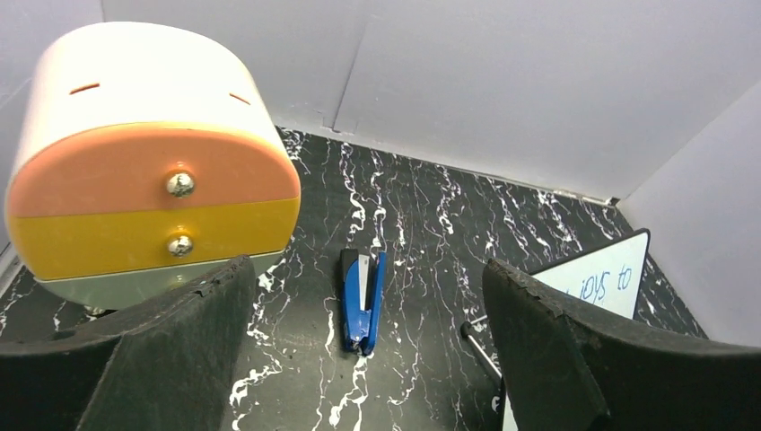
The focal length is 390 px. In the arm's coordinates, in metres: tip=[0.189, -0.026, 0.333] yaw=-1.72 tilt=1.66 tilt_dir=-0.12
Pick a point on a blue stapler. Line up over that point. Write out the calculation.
Blue stapler: at (363, 271)
Going straight down, the gripper lands: below the image
Offset right in the image ≈ 0.094 m
Offset up in the image ≈ 0.235 m
Image right, in the arm's axes = (cos(yaw), sin(yaw)) = (cos(-1.72), sin(-1.72)) = (-0.149, -0.989)
Image up, in the arm's axes = (-sin(yaw), cos(yaw)) = (0.989, -0.149)
Move = offset right * image right + offset up * image up = 0.094 * (-0.149, -0.989) + 0.235 * (0.989, -0.149) = (0.218, -0.128) m
Goal = tip + move = (0.189, -0.026) + (0.218, -0.128) = (0.407, -0.154) m
Distance to move = sqrt(0.218^2 + (-0.128)^2) = 0.253 m
Already lined up (within 0.02 m)? 0.253 >= 0.02, so no
